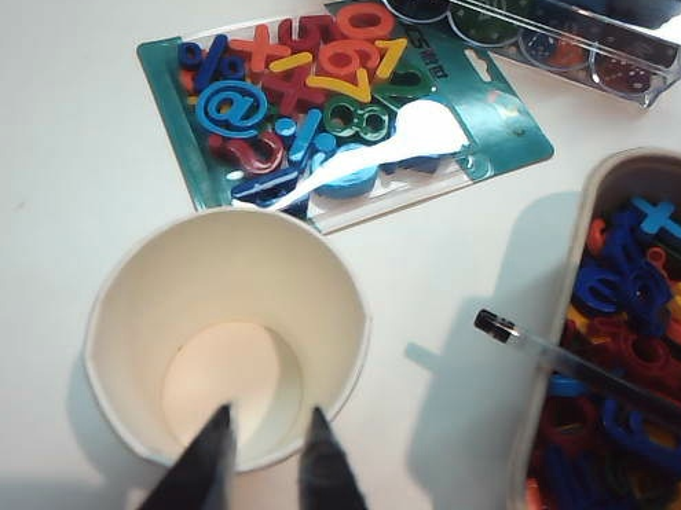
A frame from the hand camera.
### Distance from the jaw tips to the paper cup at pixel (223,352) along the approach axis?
11.6 centimetres

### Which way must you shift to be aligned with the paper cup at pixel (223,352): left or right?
Left

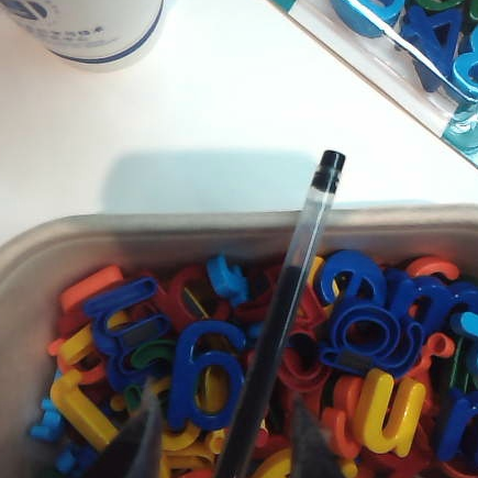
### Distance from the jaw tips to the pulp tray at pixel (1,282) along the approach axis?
5.0 centimetres

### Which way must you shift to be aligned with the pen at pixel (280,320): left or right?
Right

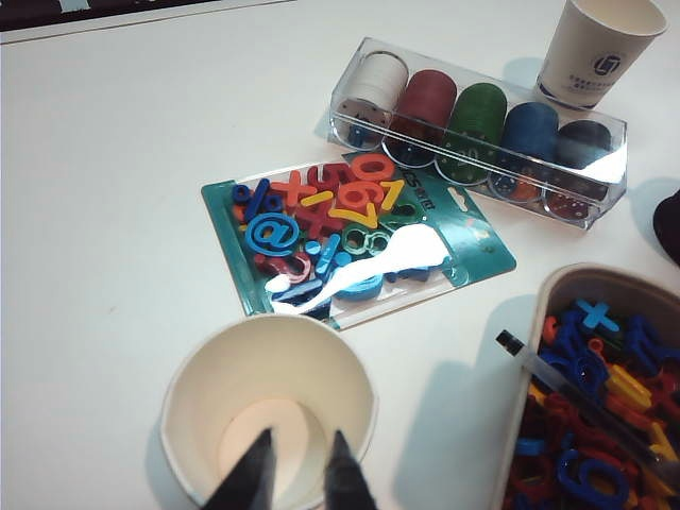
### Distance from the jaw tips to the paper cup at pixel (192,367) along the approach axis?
7.1 centimetres

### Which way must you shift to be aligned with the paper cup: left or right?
Left

